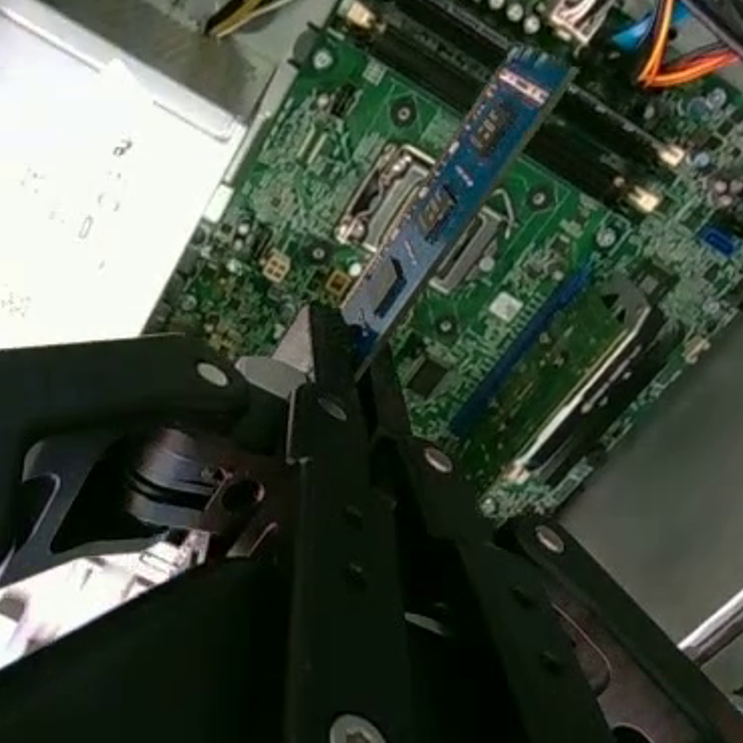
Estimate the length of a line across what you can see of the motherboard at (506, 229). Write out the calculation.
Actual size ~ 24.0 cm
Opposite edges: (282, 103), (708, 343)
Apparent size = sqrt((708 - 282)**2 + (343 - 103)**2) = 489 px
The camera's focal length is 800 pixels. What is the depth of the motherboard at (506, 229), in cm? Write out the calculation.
Depth = focal length * actual size / apparent size = 800 * 24.0 / 489 = 39.3 cm
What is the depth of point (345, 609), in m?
0.08
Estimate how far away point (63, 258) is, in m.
0.25
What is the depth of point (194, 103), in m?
0.22
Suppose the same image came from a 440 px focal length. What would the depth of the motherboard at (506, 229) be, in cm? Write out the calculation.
Depth = focal length * actual size / apparent size = 440 * 24.0 / 489 = 21.6 cm
